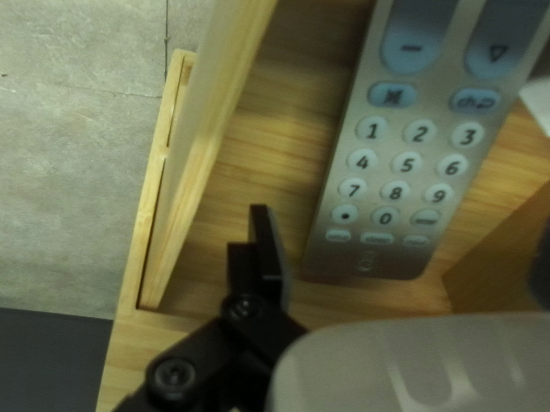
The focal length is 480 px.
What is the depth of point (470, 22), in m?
0.123
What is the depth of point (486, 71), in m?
0.132
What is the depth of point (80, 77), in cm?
27.6
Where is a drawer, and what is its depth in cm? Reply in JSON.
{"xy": [217, 136], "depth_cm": 10.7}
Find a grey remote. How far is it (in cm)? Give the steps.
Position in the image: (390, 170)
Opposite edges: (348, 95), (496, 137)
Size in pixels = √((496 − 348)² + (137 − 95)²) = 154 px
Actual size ≈ 4.8 cm
Depth = focal length × actual size / size in pixels = 480 × 4.8 / 154 = 15.0 cm
